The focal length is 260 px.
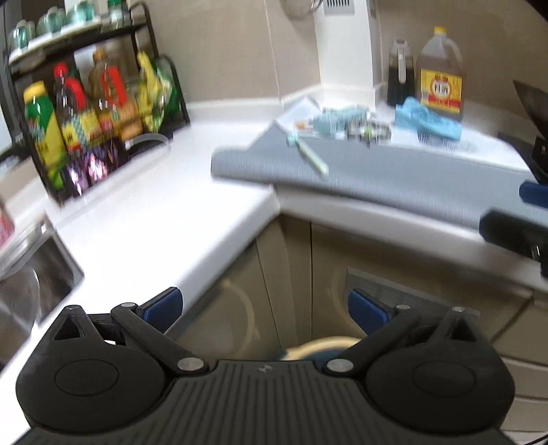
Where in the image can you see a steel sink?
[31, 277]

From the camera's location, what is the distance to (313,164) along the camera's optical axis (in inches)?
11.94

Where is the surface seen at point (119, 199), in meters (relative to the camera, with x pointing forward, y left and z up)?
(0.383, 0.253, 0.050)

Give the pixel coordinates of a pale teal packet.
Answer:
(337, 120)

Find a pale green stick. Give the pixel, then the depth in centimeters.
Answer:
(310, 154), 32.2 centimeters

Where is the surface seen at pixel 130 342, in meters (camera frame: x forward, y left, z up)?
(0.073, 0.048, -0.040)

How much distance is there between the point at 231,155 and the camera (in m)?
0.340

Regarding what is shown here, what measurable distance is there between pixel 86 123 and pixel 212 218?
1.368 ft

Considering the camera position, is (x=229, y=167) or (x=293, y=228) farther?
(x=293, y=228)

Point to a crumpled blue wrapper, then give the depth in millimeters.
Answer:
[428,120], 380 millimeters

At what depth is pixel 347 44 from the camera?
0.510 metres

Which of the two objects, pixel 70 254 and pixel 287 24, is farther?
pixel 287 24

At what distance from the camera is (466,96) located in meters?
0.499

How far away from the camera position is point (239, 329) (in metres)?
0.367

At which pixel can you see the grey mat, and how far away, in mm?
[394, 175], 285 mm

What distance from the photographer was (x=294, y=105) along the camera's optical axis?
1.680 feet

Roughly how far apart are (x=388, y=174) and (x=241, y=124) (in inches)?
15.66

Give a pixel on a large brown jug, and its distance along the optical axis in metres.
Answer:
(440, 75), 0.444 metres

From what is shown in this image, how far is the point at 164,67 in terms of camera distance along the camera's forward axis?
535 millimetres

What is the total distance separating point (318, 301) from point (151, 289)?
1.126 ft

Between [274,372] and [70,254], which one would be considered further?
[70,254]

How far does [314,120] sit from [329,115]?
0.032 m

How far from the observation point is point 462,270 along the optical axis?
249mm
